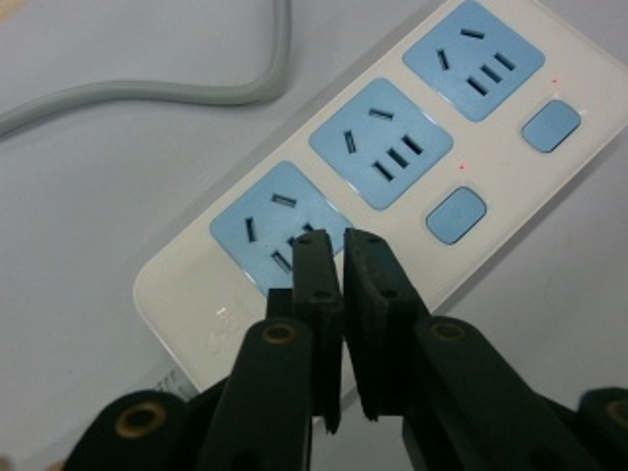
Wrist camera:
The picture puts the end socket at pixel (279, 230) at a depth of 13.2cm.
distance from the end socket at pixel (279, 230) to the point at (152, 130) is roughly 8.4cm
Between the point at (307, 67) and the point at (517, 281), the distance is 11.8cm.
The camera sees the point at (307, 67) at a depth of 17.9cm.
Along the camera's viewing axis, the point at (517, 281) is 15.5cm out.
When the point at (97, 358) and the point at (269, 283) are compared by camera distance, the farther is the point at (97, 358).
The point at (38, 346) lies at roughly 15.8cm from the camera.
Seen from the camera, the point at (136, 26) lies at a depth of 19.0cm.
